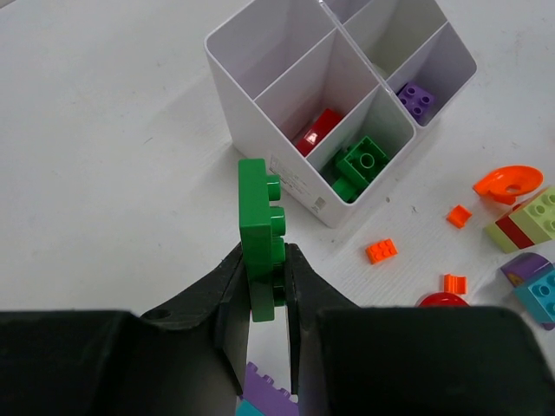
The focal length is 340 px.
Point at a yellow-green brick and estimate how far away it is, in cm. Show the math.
Pixel: (492, 230)
Edge pixels: (488, 226), (513, 251)
Size in the image = √((513 - 488)² + (251 - 226)²) = 35 px
True size ≈ 3.1 cm
Distance from the camera = focal length × true size / size in the image = 340 × 3.1 / 35 = 30.1 cm
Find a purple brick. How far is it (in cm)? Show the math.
Pixel: (417, 100)
Edge pixels: (404, 87), (428, 111)
Size in the image = √((428 - 404)² + (111 - 87)²) = 34 px
True size ≈ 3.2 cm
Distance from the camera = focal length × true size / size in the image = 340 × 3.2 / 34 = 32.0 cm
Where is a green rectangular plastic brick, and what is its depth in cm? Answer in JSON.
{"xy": [261, 220], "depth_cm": 10.4}
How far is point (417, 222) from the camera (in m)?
0.329
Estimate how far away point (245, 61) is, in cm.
27.5
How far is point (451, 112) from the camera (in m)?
0.370
